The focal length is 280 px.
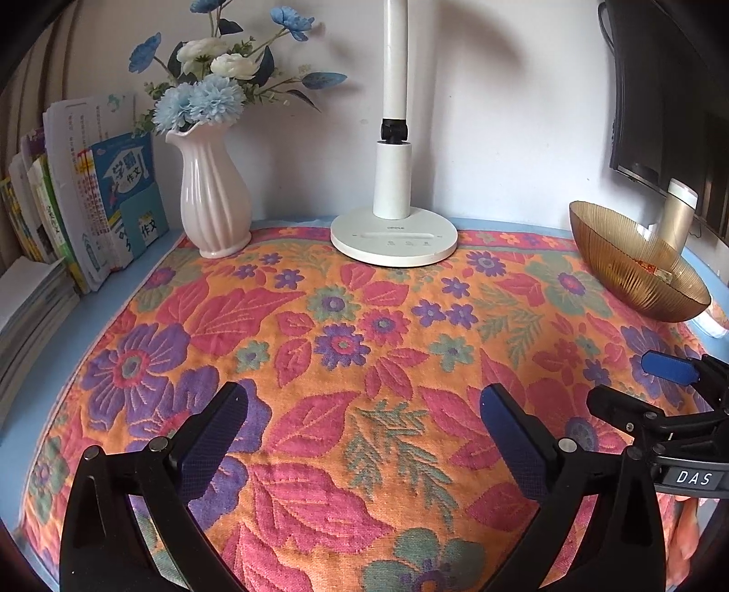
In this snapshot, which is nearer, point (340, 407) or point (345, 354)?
point (340, 407)

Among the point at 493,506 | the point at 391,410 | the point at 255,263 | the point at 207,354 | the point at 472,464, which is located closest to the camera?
the point at 493,506

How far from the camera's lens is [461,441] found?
138mm

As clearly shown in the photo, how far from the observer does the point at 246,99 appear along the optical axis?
230mm

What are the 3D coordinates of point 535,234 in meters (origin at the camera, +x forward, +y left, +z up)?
(0.354, -0.262, 0.106)

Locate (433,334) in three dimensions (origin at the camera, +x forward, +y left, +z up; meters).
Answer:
(0.209, -0.056, -0.023)

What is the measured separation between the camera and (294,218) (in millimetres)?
423

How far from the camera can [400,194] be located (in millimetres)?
332

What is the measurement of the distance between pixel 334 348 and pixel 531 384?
145mm

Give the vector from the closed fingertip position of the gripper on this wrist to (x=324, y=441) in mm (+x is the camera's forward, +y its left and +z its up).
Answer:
(11, 20, -41)

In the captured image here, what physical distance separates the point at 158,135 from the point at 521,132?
61.1 cm

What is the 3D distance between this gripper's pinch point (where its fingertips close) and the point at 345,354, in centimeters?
6.4

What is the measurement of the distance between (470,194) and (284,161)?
30.0 centimetres

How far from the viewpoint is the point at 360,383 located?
0.570 feet

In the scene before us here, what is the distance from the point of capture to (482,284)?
261mm

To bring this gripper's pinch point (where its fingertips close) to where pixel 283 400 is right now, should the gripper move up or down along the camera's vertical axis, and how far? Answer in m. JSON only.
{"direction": "down", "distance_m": 0.025}

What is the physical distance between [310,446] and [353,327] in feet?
0.328

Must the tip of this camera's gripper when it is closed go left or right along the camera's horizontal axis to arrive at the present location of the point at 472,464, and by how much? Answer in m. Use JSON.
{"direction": "right", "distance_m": 0.061}

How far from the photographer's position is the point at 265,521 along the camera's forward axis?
0.102m

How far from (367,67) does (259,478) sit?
1.521 feet

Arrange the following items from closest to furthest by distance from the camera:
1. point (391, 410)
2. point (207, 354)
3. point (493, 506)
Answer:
point (493, 506)
point (391, 410)
point (207, 354)

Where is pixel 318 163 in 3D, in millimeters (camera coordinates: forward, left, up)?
(383, 65, 213)

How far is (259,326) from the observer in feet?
0.702

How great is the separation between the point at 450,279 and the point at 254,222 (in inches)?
11.59

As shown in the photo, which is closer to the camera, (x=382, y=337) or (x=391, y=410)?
(x=391, y=410)

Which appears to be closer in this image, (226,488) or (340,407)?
(226,488)

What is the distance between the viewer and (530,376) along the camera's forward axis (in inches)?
6.73
